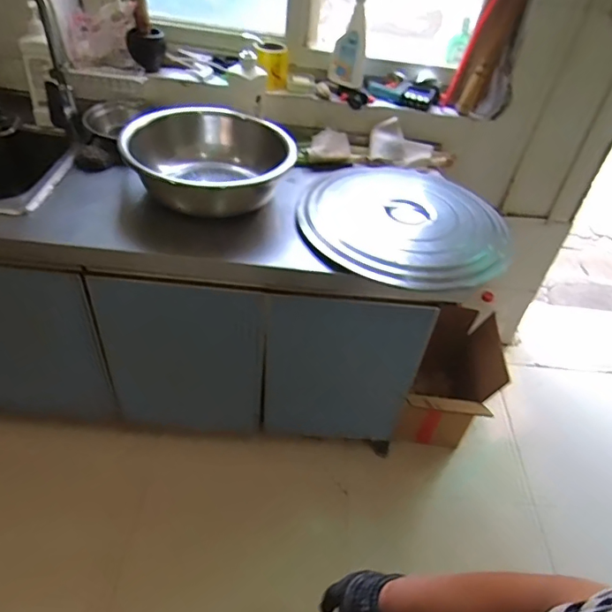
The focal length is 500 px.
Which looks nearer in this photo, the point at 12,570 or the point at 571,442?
the point at 12,570

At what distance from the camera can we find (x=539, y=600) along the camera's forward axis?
41.2 cm

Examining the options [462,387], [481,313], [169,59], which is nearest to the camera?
[169,59]

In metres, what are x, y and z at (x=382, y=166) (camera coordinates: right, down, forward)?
(0.225, -0.406, 1.466)

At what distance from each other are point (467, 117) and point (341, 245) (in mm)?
809

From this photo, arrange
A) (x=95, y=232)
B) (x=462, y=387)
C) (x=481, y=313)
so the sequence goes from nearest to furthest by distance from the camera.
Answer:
(x=95, y=232) < (x=481, y=313) < (x=462, y=387)

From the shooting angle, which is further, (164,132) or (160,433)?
(160,433)

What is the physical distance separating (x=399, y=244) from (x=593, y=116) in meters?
0.84

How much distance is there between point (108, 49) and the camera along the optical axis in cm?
139.5

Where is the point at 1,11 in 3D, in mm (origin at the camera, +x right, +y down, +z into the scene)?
(-728, -705, 1258)

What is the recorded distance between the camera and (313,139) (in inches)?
58.53

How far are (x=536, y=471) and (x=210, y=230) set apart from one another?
1478 mm

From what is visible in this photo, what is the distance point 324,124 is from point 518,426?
138.5 cm

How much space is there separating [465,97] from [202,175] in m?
0.86

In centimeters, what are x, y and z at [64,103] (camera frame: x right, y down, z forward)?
(-59.6, -49.8, 128.1)

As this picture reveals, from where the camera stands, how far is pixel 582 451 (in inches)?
74.43

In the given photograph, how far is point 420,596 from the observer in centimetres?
49.5

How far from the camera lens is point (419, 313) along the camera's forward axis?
1193 millimetres

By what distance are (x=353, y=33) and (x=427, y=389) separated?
1.25m

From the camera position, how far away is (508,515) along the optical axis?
5.154 feet

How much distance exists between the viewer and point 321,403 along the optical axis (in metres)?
1.50

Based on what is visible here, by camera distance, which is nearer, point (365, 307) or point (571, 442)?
point (365, 307)

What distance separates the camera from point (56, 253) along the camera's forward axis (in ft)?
3.63
